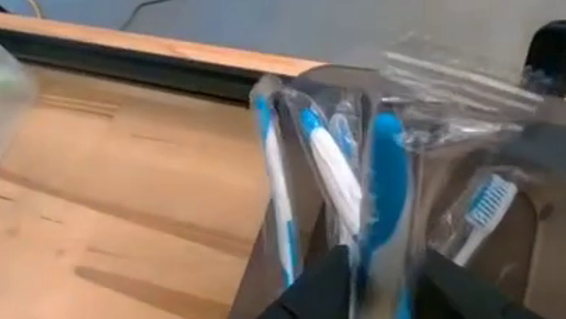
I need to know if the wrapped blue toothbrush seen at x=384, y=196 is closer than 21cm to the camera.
Yep.
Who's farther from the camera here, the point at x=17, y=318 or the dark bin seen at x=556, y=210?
point at x=17, y=318
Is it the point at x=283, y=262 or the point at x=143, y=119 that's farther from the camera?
point at x=143, y=119
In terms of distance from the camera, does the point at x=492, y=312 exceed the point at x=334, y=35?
Nope.
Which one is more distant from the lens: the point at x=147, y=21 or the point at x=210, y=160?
point at x=147, y=21
